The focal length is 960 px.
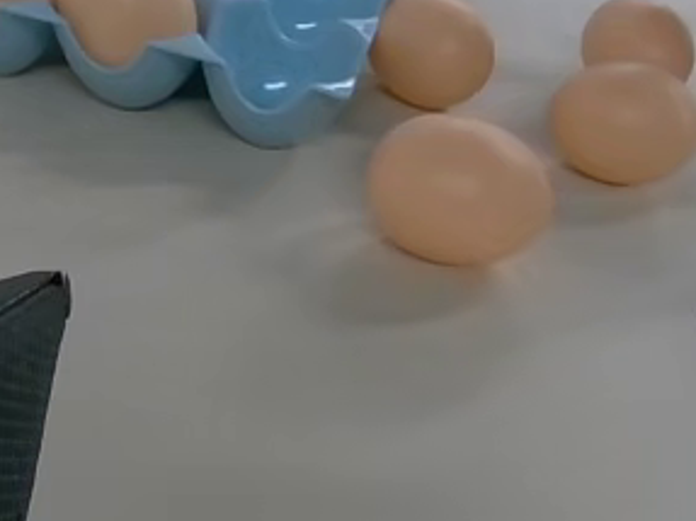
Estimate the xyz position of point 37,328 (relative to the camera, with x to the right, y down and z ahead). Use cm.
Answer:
(-3.0, 0.7, 9.2)

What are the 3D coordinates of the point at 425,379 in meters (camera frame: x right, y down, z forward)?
(0.018, 0.027, 0.220)

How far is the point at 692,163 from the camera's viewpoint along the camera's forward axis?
34.2cm

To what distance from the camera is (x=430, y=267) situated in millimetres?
257

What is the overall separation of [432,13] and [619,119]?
7.6 cm

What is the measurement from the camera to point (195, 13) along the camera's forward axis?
0.285m

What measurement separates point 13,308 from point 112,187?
0.179 m

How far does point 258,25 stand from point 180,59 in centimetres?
3.6

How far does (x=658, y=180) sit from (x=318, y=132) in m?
0.115

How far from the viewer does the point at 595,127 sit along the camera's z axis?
30.7cm

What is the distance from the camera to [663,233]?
0.298 meters

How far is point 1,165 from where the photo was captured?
0.848ft

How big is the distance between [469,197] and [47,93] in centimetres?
14.1

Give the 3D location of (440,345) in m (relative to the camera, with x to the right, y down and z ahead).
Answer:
(0.022, 0.020, 0.231)

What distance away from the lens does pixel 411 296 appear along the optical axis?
24.4cm

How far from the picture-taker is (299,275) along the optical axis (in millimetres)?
242

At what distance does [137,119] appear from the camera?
291 mm
